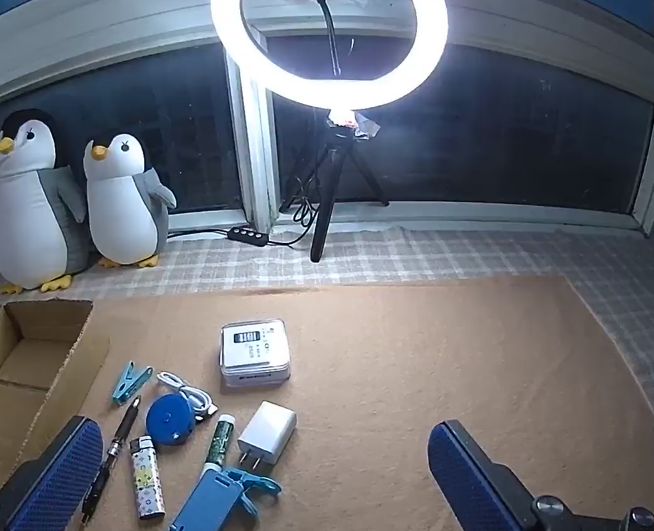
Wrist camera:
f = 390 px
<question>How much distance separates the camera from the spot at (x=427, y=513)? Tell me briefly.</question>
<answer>Approximately 26.4cm.</answer>
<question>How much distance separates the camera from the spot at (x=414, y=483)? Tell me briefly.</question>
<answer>Approximately 28.8cm.</answer>
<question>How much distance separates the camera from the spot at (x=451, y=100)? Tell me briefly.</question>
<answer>Approximately 58.7cm.</answer>
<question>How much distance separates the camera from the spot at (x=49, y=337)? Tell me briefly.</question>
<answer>Approximately 40.2cm.</answer>
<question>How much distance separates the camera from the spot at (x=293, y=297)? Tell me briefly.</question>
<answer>Approximately 49.4cm.</answer>
